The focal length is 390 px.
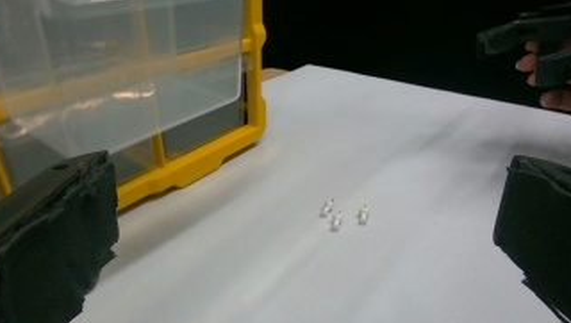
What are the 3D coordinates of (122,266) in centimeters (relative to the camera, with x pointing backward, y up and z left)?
(-27.2, -7.5, 11.7)

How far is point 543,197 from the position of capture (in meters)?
0.081

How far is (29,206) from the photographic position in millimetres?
65

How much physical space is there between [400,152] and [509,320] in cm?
21.7

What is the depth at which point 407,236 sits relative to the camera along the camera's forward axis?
31.2cm

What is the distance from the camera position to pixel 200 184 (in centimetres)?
36.9

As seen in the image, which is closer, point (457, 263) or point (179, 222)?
point (457, 263)

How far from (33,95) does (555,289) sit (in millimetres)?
202

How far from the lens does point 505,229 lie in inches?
3.59

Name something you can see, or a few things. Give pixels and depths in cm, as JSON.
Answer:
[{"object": "organiser", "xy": [68, 74], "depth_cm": 15.7}]

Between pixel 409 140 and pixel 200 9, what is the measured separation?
327mm

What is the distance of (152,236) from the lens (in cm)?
30.3

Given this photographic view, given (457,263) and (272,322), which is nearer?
(272,322)

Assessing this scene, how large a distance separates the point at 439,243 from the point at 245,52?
0.250 meters

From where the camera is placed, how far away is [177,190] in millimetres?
359

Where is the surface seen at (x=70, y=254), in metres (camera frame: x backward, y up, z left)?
(-0.071, -0.017, 0.040)

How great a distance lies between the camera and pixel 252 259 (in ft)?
0.933

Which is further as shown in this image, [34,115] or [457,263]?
[457,263]
